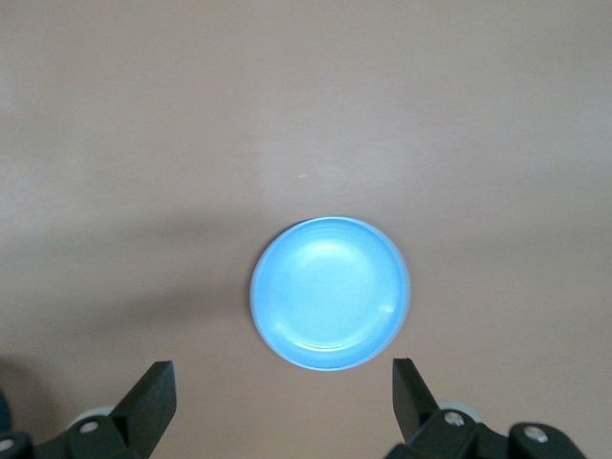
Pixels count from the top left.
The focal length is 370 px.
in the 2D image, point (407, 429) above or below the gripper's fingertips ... Below
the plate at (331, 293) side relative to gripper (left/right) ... Right
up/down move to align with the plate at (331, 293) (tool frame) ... 5.8 cm down
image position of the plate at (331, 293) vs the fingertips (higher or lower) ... Higher
